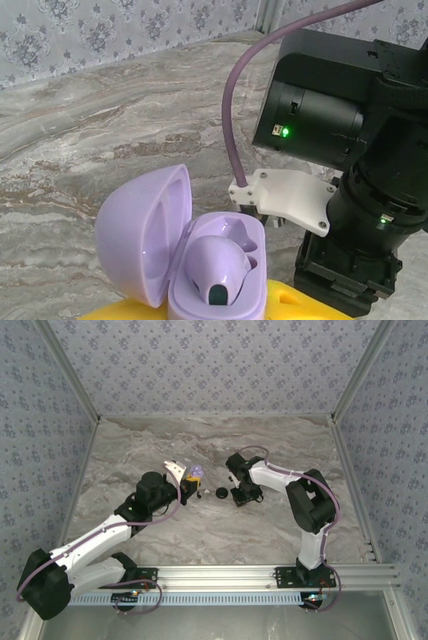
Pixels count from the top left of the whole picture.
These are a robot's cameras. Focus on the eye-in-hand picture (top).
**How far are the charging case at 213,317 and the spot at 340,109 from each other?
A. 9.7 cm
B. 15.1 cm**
B. 15.1 cm

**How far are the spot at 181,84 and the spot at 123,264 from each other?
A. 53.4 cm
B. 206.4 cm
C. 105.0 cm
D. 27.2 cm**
A. 53.4 cm

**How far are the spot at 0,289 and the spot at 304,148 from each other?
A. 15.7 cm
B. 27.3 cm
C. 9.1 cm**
B. 27.3 cm

